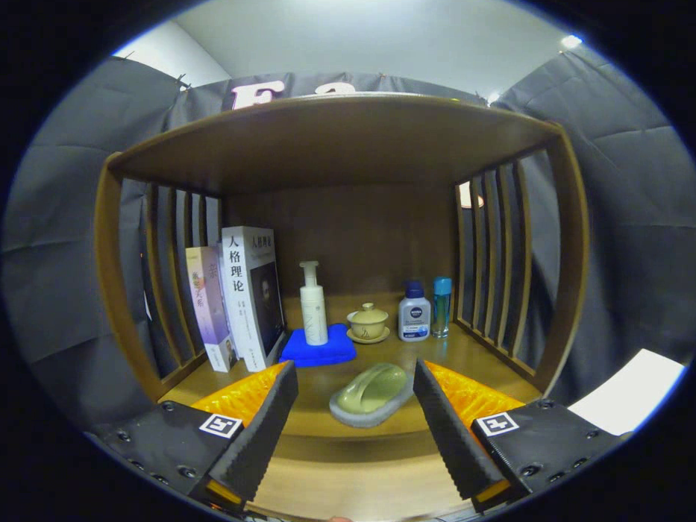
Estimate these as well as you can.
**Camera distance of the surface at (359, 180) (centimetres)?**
The camera is 46.4cm from the surface at (359, 180).

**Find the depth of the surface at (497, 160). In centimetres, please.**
It's about 28.9cm away.

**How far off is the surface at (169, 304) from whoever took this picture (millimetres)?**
I'd estimate 309mm.

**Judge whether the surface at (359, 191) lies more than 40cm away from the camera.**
Yes

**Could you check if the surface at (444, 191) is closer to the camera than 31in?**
Yes

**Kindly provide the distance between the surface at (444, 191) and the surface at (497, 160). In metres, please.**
Around 0.219m.

